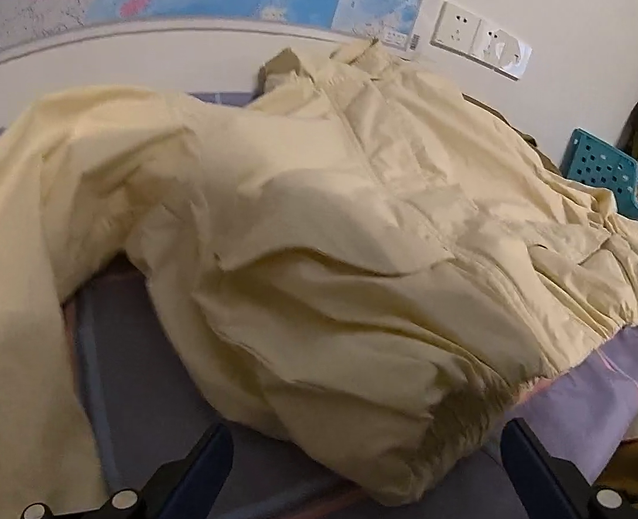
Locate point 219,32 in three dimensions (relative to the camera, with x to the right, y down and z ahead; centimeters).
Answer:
(-13.8, -30.5, 40.1)

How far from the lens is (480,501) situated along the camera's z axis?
4.95 inches

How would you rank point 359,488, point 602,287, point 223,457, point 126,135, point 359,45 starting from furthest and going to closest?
point 359,45
point 602,287
point 126,135
point 359,488
point 223,457

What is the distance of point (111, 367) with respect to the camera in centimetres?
15.3

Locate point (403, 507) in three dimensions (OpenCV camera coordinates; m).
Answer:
(0.034, 0.102, 0.122)

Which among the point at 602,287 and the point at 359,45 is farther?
the point at 359,45

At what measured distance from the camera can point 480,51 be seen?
0.54 meters

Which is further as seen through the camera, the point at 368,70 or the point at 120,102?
the point at 368,70

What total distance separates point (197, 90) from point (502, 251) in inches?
16.73

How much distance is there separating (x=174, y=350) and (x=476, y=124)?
1.479ft

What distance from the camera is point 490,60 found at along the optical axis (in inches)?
22.09

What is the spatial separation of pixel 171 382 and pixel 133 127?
0.15 m

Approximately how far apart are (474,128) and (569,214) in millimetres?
166

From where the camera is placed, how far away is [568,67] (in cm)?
61.6

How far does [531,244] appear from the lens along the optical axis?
0.944ft

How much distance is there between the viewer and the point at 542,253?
10.81 inches

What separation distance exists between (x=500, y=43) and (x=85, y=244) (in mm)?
717

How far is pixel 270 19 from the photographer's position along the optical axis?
0.41m

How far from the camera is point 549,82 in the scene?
637 mm

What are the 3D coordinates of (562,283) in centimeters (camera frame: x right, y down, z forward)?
(19.7, 1.2, 24.8)

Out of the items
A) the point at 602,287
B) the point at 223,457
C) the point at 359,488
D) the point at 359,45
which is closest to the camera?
the point at 223,457

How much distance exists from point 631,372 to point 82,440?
36.5 centimetres

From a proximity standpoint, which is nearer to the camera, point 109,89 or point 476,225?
point 109,89
